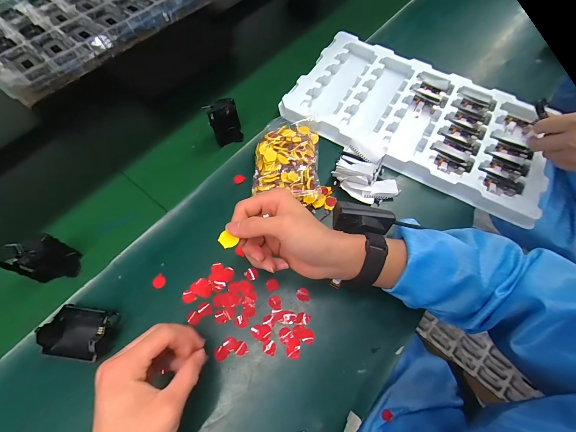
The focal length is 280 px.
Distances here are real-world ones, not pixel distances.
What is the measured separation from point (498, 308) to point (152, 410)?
0.355m

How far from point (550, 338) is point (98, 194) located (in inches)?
22.81

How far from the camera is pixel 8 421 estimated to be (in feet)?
0.979

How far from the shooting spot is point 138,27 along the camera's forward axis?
55.7cm

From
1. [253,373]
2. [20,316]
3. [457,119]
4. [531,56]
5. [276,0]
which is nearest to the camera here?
[253,373]

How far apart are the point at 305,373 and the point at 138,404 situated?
0.590 ft

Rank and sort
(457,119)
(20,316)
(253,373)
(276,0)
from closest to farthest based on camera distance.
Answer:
1. (253,373)
2. (20,316)
3. (457,119)
4. (276,0)

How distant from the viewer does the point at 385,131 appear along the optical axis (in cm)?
47.8

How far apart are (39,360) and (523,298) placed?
53.8 centimetres

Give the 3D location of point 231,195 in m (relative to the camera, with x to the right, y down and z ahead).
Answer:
(-0.089, -0.032, 0.440)

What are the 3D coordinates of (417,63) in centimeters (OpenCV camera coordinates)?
(25.4, -29.9, 54.7)

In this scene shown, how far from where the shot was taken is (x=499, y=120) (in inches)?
20.32

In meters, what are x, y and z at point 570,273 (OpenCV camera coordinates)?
(0.305, 0.062, 0.301)

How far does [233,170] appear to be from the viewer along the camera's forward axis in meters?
0.442

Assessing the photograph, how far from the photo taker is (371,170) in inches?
16.59

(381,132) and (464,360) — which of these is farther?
(464,360)

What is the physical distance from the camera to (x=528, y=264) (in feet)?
1.017

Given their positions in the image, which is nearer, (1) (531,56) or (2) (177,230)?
(2) (177,230)

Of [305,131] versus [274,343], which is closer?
[274,343]

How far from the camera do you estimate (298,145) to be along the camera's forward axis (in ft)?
1.426

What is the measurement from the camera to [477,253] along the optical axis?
30.9cm

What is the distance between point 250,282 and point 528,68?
0.739 m

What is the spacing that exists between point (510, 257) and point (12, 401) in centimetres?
58.5
